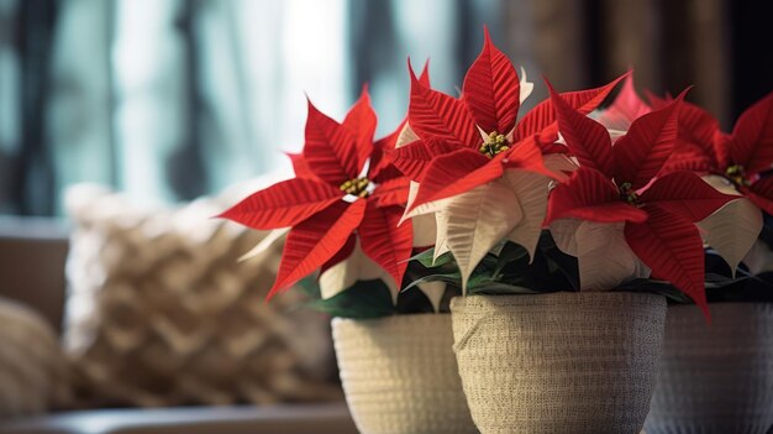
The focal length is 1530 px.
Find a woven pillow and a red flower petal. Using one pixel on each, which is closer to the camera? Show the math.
Woven pillow: pixel (183, 309), depth ≈ 233.6 cm
Red flower petal: pixel (284, 204), depth ≈ 104.2 cm
Depths: 104.2 < 233.6
Answer: red flower petal
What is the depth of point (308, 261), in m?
1.016
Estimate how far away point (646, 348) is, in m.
0.988
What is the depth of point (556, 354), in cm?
96.7
